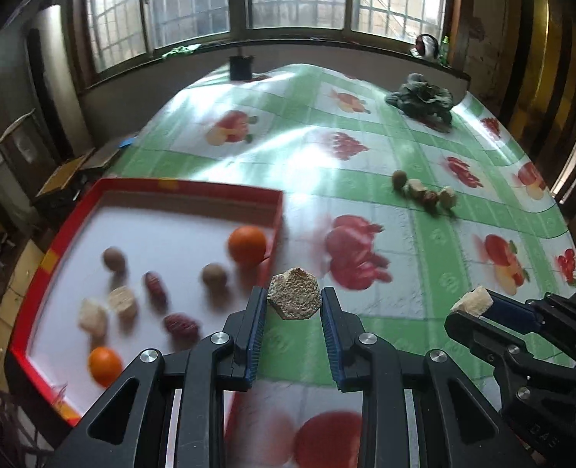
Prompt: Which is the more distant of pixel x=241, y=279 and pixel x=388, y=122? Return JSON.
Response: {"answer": "pixel x=388, y=122"}

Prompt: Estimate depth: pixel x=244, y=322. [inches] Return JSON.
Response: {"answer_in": 3.5}

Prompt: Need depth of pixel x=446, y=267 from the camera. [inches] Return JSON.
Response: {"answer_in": 7.9}

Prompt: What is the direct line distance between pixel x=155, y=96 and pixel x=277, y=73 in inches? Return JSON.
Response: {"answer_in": 48.9}

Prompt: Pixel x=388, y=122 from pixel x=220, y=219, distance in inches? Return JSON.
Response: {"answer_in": 15.5}

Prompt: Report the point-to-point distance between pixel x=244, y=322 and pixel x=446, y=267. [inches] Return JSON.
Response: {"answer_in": 8.3}

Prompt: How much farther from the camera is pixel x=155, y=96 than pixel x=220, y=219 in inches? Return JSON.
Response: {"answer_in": 37.9}

